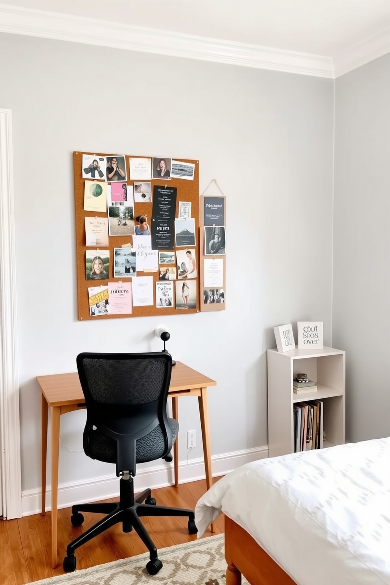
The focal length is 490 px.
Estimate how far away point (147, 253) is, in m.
2.941
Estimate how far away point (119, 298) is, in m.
2.896
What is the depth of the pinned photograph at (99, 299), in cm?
284.6
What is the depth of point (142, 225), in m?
2.918
